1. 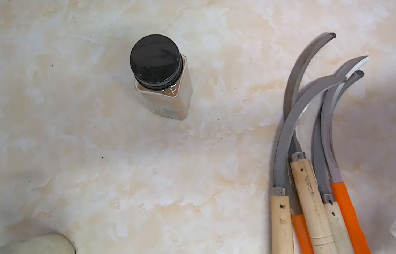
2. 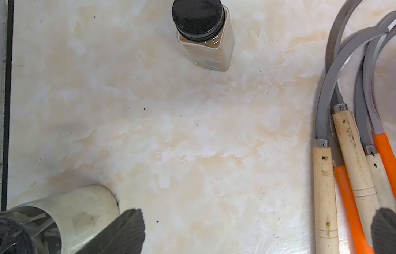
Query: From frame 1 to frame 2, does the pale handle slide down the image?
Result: No.
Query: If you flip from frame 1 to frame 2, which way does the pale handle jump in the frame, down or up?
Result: Up.
